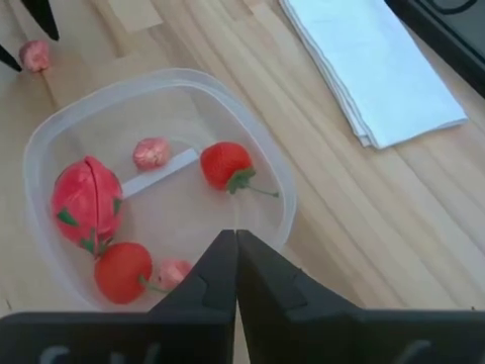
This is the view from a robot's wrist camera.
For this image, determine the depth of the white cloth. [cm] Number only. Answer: 31.4
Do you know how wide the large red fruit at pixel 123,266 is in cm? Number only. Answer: 3.5
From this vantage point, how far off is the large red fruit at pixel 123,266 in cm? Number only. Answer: 20.8
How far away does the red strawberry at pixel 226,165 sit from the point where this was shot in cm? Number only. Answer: 24.3
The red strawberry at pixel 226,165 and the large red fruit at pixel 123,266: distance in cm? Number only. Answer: 10.1
